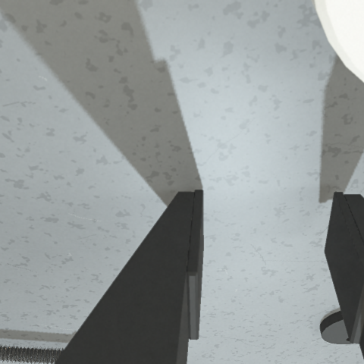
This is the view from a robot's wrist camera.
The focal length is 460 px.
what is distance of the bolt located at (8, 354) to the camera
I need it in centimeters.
About 14.4 centimeters from the camera.
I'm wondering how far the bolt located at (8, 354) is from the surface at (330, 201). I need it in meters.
It comes to 0.107 meters.
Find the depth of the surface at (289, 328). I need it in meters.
0.152 meters or so.
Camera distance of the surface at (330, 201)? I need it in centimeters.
10.1 centimeters, roughly.
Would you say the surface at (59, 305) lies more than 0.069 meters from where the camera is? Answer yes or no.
yes
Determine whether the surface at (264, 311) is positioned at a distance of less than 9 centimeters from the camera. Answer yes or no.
no
